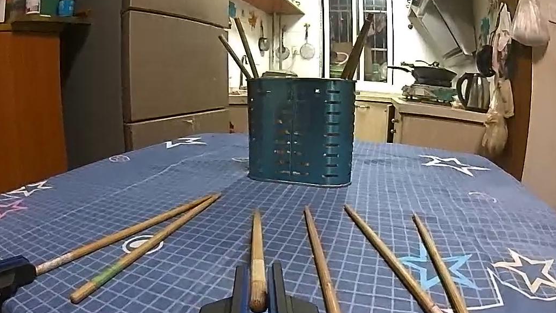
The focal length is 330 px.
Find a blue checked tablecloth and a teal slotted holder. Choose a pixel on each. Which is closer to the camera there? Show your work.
Blue checked tablecloth: at (359, 244), depth ≈ 27.0 cm
Teal slotted holder: at (301, 132), depth ≈ 42.3 cm
Compare the depths: 27.0 < 42.3
Closer: blue checked tablecloth
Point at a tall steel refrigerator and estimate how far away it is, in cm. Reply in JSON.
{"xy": [171, 34], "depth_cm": 99.9}
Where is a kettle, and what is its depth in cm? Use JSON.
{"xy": [473, 90], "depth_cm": 141.5}
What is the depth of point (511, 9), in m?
0.957
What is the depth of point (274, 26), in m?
3.341
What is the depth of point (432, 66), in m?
1.868
